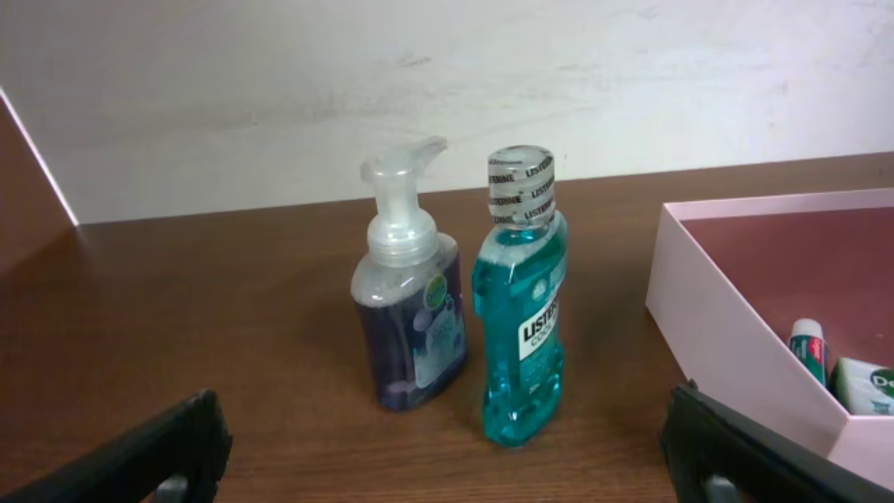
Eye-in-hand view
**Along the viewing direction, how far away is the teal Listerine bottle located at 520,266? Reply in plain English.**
The teal Listerine bottle located at 520,266 sits 21.1 cm from the camera.

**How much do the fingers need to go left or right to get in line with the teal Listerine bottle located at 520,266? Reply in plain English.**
The lateral move that lines the hand up with the teal Listerine bottle located at 520,266 is 3.4 cm to the right.

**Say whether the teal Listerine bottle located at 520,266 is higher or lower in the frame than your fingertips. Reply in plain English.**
The teal Listerine bottle located at 520,266 is higher in the frame.

